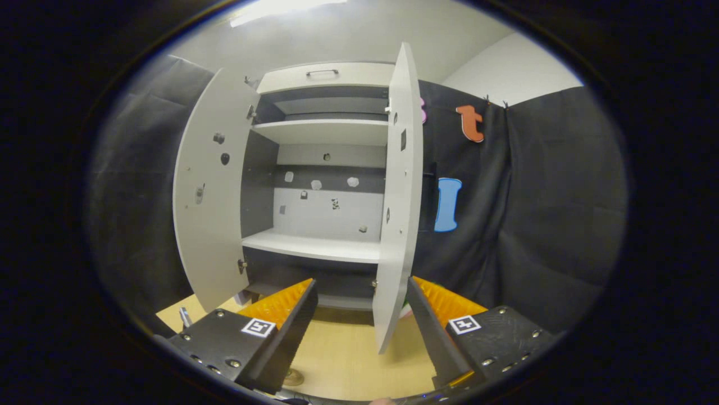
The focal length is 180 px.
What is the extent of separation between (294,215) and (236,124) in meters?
0.490

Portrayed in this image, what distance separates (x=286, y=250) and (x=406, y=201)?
0.425m

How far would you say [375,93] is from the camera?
513 mm

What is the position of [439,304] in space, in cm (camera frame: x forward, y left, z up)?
(9.9, -5.5, -7.6)

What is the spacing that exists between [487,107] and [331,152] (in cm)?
105.0

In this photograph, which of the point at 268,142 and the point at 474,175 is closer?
the point at 268,142

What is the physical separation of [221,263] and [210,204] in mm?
202

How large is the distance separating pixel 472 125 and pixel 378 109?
0.588 meters

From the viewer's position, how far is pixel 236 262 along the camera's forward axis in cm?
46.8

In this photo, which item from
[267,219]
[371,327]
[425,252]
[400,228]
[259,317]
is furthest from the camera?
[425,252]

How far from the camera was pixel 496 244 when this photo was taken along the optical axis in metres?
0.876

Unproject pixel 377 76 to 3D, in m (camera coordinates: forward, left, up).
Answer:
(0.454, -0.059, 0.502)

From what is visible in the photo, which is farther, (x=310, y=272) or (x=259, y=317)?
(x=310, y=272)

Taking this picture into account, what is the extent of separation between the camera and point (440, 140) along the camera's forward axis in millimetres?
819

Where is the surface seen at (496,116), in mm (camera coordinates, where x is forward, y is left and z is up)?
(753, -869, 651)

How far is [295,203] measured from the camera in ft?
2.438

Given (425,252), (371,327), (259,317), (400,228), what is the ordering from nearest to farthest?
(259,317) < (400,228) < (371,327) < (425,252)

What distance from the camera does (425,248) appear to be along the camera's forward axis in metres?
0.915

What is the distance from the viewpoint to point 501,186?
2.667 ft

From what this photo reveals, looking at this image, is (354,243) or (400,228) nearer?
(400,228)

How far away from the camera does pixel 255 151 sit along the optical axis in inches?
21.23

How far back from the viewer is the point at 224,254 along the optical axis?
408mm

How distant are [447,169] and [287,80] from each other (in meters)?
0.862
